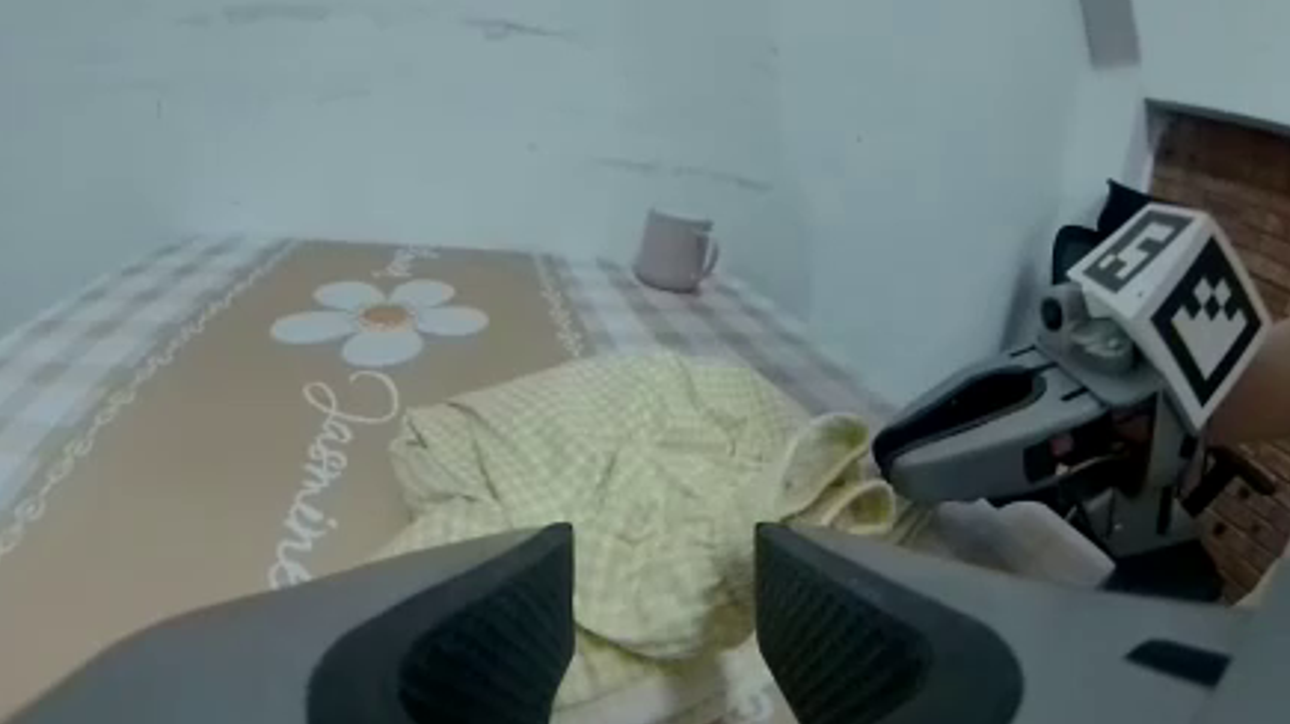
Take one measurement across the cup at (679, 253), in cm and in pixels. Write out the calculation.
Actual span: about 9.5 cm
Opposite edges: (642, 245), (717, 261)
Apparent span = sqrt((717 - 642)^2 + (261 - 245)^2) = 77 px
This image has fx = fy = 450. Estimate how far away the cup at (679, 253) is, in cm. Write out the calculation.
Distance = focal length * actual span / apparent span = 450 * 9.5 / 77 = 55.5 cm
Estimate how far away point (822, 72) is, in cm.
63.0
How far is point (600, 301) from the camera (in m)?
0.47
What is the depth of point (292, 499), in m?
0.16
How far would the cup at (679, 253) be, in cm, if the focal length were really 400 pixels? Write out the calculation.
Distance = focal length * actual span / apparent span = 400 * 9.5 / 77 = 49.4 cm
